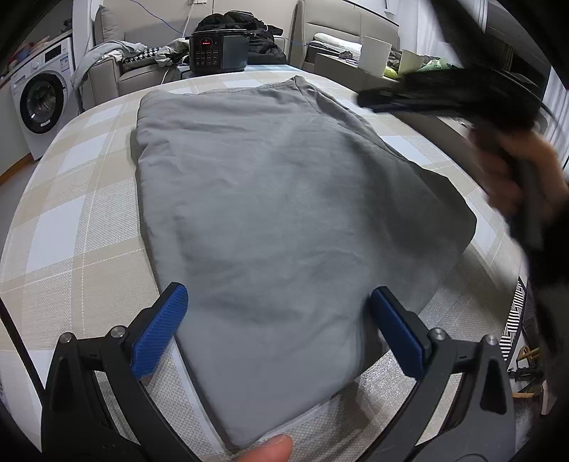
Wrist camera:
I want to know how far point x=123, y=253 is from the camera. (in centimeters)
13.8 cm
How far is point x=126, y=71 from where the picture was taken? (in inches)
41.1 in
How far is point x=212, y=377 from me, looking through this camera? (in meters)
0.085 m
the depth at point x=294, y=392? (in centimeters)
8.5 cm
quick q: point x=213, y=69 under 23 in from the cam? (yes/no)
no
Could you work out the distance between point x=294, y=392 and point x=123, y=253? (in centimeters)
15.2 cm
